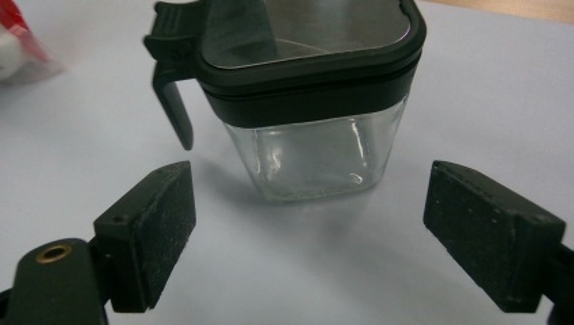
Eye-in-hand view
Which one's further back, pixel (345, 285) or pixel (512, 73)?
Answer: Pixel (512, 73).
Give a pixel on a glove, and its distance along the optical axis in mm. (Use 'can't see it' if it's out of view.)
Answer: can't see it
